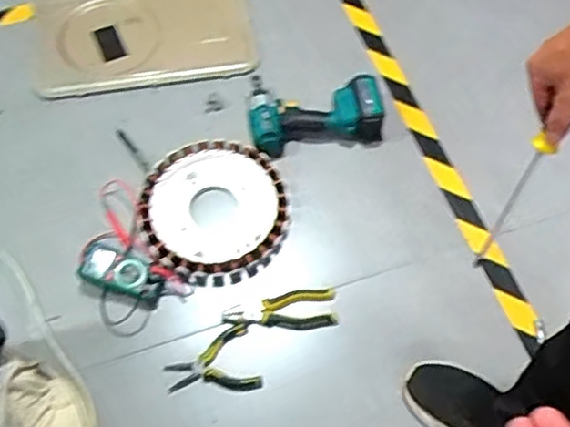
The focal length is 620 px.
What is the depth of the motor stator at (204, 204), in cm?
114.4
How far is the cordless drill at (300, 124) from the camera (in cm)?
123.0
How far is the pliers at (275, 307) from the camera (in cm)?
105.7
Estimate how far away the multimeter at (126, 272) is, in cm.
106.3
